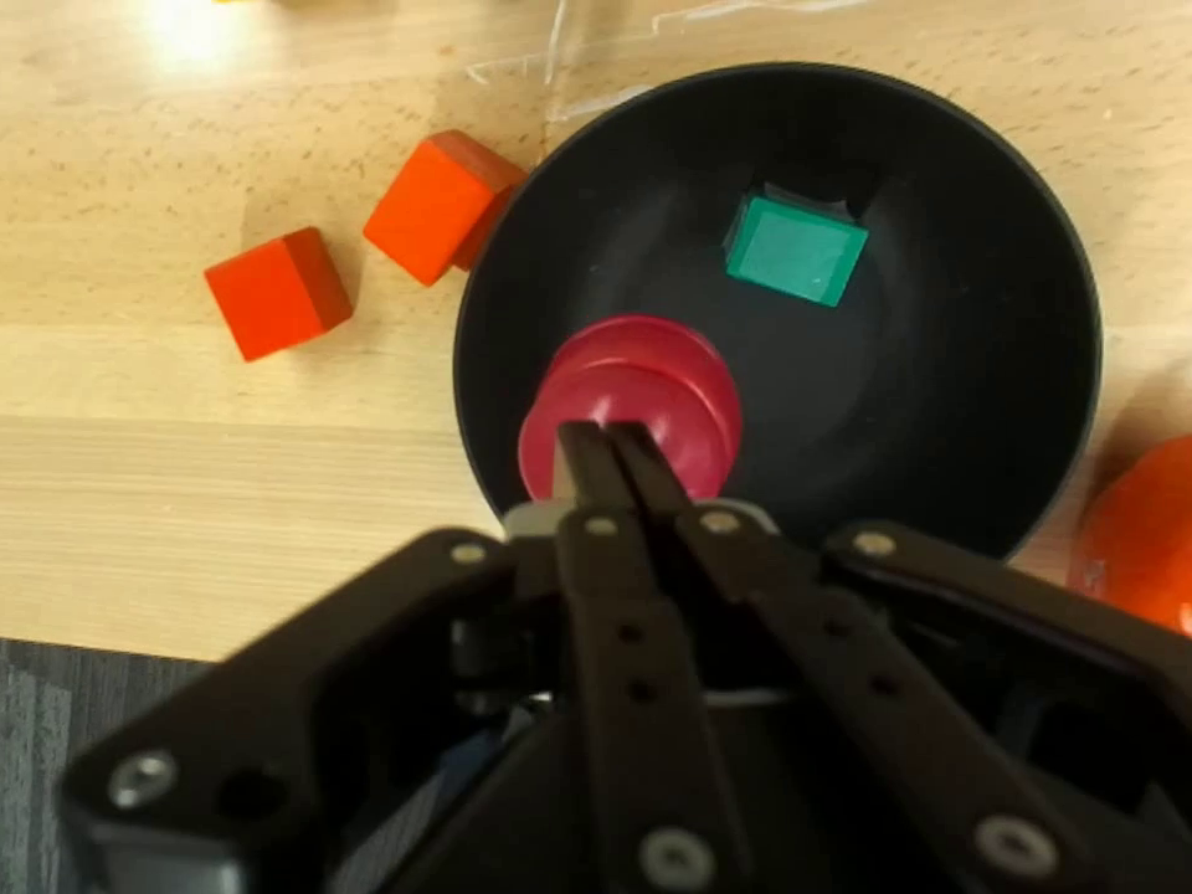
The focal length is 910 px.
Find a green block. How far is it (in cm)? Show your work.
Pixel: (795, 253)
Endpoints: (731, 231), (852, 269)
Size in the image = √((852 − 731)² + (269 − 231)²) = 127 px
True size ≈ 3.6 cm
Distance from the camera = focal length × true size / size in the image = 910 × 3.6 / 127 = 25.8 cm
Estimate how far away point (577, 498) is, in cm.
14.3
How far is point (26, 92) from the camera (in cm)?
35.2
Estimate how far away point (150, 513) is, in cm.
41.9
